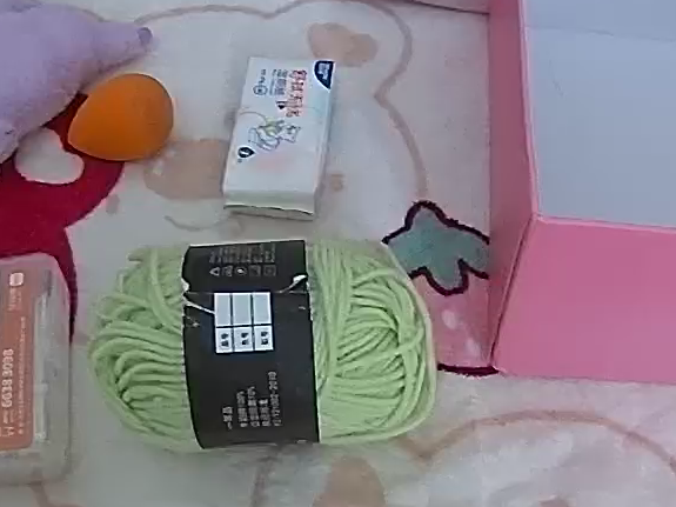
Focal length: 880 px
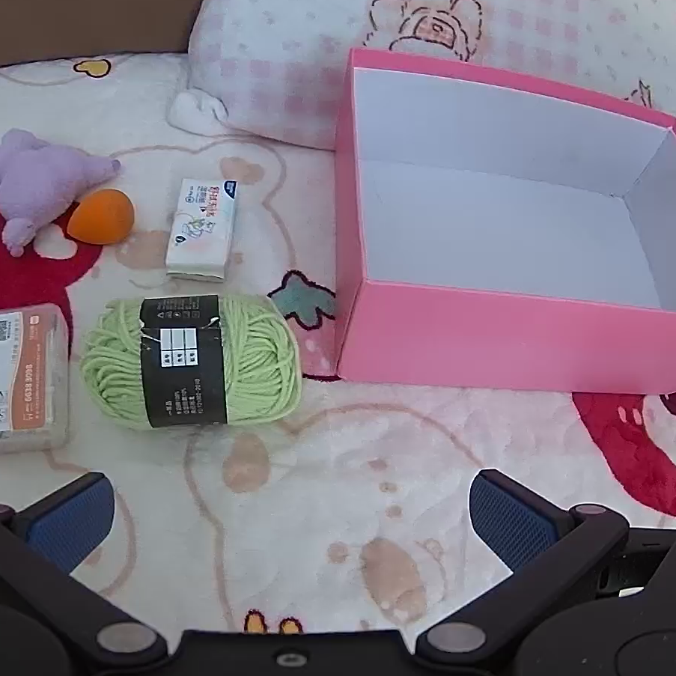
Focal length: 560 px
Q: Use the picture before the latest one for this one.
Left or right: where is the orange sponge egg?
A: Left
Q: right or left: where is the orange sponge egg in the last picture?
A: Left
